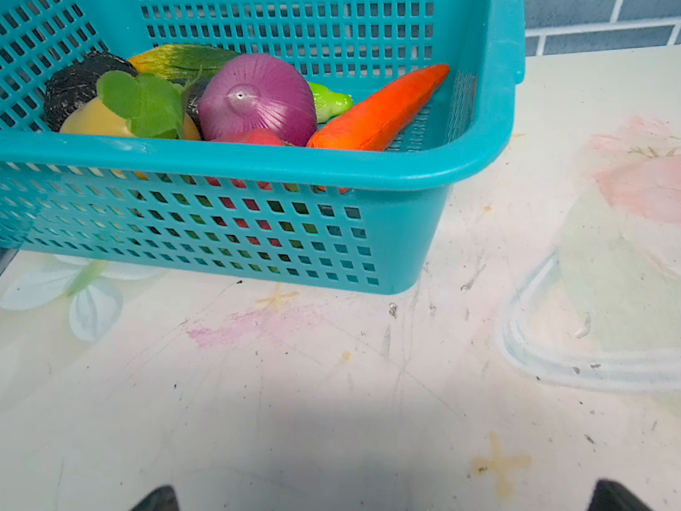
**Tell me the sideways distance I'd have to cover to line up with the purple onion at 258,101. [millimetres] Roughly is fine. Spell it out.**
left seventy-three millimetres

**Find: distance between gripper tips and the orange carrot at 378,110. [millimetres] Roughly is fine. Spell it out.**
two hundred thirty-five millimetres

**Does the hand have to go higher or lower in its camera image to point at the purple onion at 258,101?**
up

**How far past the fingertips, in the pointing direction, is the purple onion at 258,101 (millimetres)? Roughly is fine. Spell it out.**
two hundred eight millimetres

